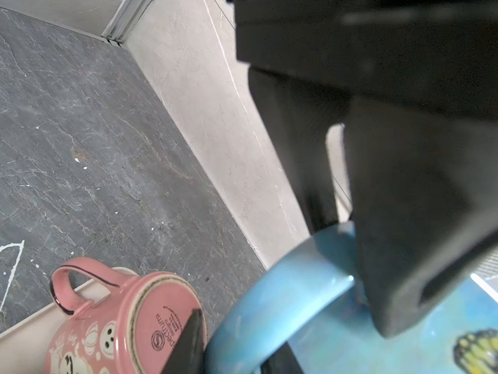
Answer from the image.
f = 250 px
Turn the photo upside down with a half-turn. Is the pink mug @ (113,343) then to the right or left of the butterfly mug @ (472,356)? right
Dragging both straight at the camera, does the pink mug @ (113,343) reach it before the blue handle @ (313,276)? no
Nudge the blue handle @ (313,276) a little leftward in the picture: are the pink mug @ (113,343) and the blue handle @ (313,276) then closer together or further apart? closer together
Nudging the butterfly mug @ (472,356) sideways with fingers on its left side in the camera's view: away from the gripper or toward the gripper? away from the gripper
